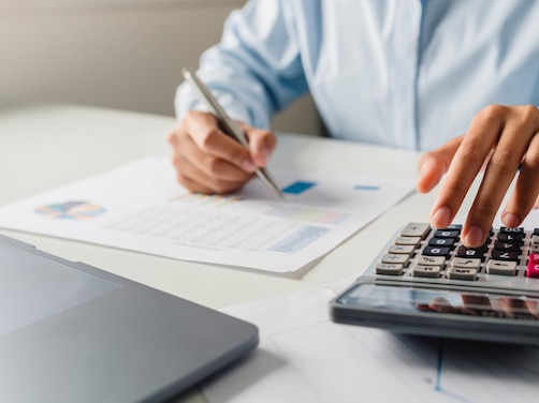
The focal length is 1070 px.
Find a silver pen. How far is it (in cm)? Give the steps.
Location: (228, 124)
Edge pixels: (186, 69), (282, 197)
Size in pixels = √((282 − 186)² + (197 − 69)²) = 160 px
Real size ≈ 14.3 cm
Depth = focal length × real size / size in pixels = 1070 × 14.3 / 160 = 95.6 cm
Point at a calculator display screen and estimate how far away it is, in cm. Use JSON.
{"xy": [453, 301], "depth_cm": 59.3}
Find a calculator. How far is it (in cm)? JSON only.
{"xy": [465, 285], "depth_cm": 62.3}
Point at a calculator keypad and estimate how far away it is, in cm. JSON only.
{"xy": [474, 262], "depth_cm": 64.7}
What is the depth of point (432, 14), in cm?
109.3
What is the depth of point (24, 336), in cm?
59.8
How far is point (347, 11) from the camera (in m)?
1.163
